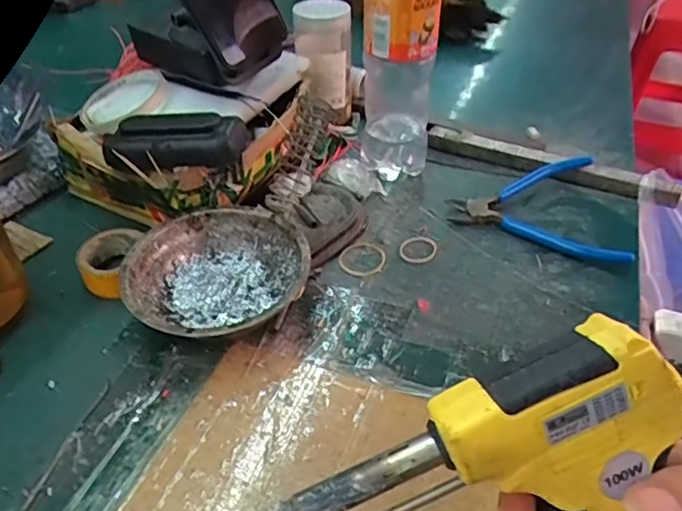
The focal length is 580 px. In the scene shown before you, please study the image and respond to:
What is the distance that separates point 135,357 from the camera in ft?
1.282

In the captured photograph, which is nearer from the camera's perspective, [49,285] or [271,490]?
[271,490]

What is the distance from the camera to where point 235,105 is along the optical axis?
517mm

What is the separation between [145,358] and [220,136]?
17.1cm

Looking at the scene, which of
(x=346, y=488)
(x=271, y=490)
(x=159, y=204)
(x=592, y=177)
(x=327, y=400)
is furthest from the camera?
(x=592, y=177)

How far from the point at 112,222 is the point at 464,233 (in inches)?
12.01

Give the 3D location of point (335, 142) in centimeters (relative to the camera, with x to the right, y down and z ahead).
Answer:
(-0.6, -11.5, 58.8)

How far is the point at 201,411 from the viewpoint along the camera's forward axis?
13.85 inches

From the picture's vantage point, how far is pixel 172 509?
30.4 cm

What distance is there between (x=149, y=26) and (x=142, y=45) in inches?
0.83

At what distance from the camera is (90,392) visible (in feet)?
1.209

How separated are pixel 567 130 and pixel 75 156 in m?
0.519

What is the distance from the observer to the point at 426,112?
1.731 feet

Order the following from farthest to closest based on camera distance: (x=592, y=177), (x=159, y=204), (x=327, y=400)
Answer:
(x=592, y=177), (x=159, y=204), (x=327, y=400)

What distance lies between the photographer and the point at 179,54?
20.75 inches

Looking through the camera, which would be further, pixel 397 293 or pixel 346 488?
pixel 397 293

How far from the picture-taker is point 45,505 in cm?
31.2

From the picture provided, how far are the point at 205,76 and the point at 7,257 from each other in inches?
8.90

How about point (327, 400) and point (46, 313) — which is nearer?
point (327, 400)

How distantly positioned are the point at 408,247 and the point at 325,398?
0.163 meters

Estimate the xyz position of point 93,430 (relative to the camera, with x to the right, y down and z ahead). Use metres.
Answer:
(-0.149, 0.105, 0.346)

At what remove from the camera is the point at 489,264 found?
0.454 meters

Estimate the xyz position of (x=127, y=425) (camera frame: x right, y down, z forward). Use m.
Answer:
(-0.129, 0.103, 0.350)
